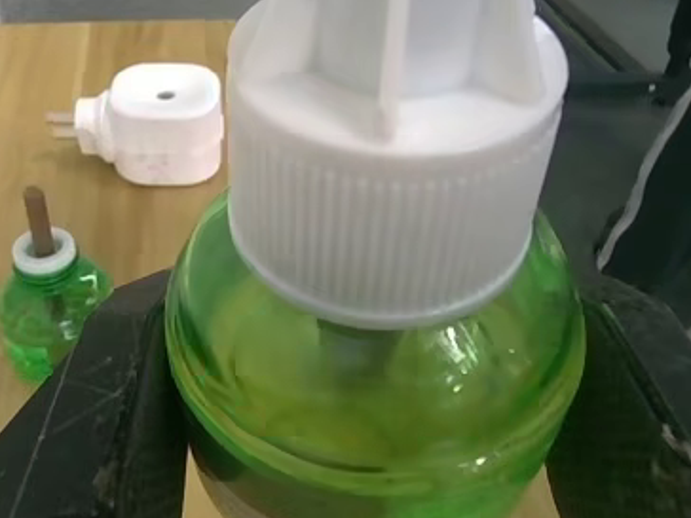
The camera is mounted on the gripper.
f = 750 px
<question>What is the distance between the camera and the uncapped bottle at <48, 308>, in m? A rough figure will do.</question>
<answer>Approx. 0.24 m.</answer>
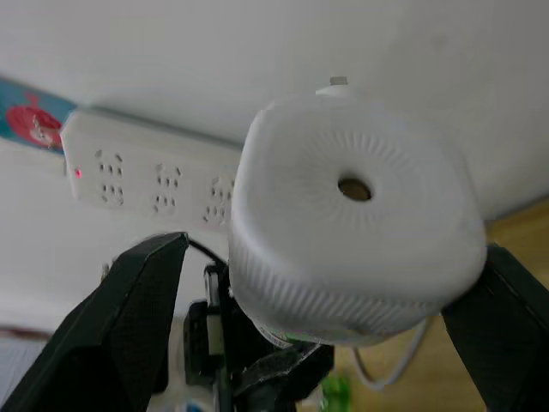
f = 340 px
<question>What is the distance between the camera and the mosquito repellent heater at <352, 227>, in m? A rough figure will do.</question>
<answer>Approx. 0.07 m.</answer>
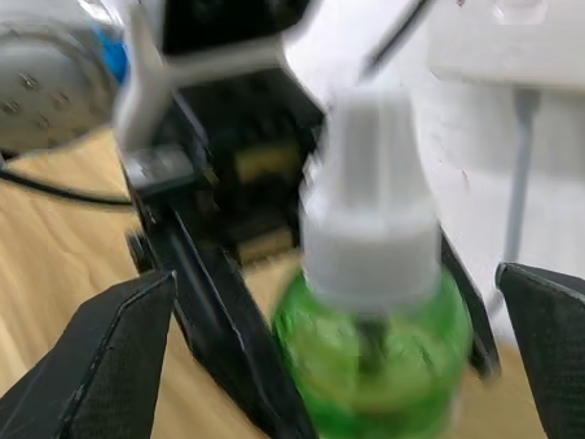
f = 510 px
<question>What is the distance between the camera and the surface at <343, 244>, in m? A rough figure will do.</question>
<answer>Approx. 0.09 m.</answer>
